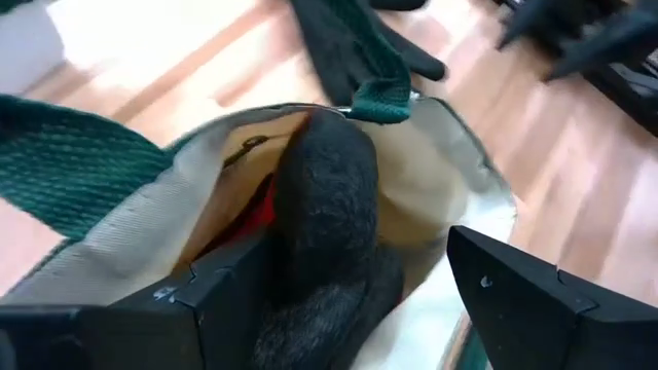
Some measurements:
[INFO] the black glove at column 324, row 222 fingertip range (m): 0.017
